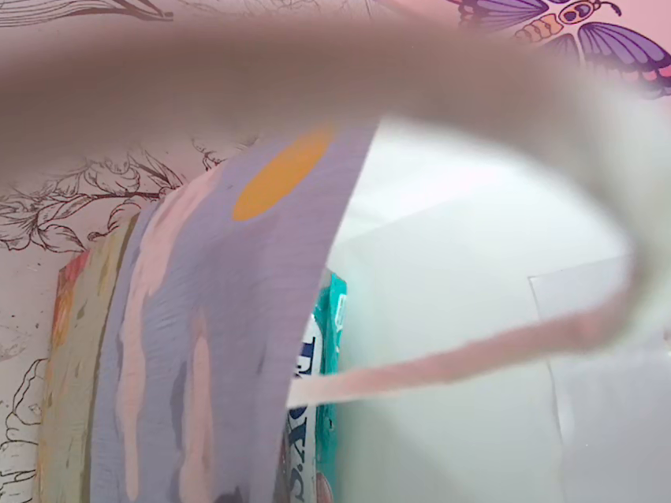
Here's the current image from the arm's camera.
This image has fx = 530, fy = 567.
Question: Depth estimate for the surface at (x=103, y=168), please. Measure in centimetres. Just the number.
Answer: 35.7

Question: The surface at (x=67, y=149) is how far from the camera, in centimetres? Just the number.
Answer: 34.6

Question: is the surface at (x=99, y=173) nearer to camera compared to the surface at (x=443, y=37)
(yes/no)
Answer: yes

